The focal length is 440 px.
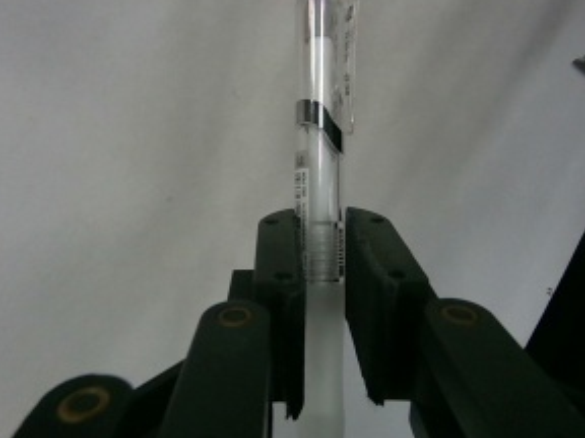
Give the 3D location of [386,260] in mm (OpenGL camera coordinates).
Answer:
(16, -7, -76)

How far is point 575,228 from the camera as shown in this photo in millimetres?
180

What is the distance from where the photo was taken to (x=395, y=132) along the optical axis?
0.16 meters

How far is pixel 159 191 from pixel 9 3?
7.4 centimetres

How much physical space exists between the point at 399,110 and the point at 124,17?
100 millimetres

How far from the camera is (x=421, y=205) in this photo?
164mm

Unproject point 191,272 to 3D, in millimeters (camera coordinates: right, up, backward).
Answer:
(-33, -18, -143)

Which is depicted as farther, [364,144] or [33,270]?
[364,144]

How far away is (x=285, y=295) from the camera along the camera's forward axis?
0.226 ft

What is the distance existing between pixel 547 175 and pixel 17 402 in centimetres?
20.5

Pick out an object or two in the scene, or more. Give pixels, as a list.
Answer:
- clear plastic pen (321, 163)

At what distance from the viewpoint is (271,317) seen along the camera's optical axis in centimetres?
7.0

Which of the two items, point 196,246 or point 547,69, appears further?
point 547,69

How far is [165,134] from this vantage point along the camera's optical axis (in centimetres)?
14.3

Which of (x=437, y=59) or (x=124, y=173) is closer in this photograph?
(x=124, y=173)

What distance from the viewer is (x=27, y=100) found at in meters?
0.13

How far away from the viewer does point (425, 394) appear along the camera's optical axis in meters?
0.07

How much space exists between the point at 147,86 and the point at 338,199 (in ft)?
0.28
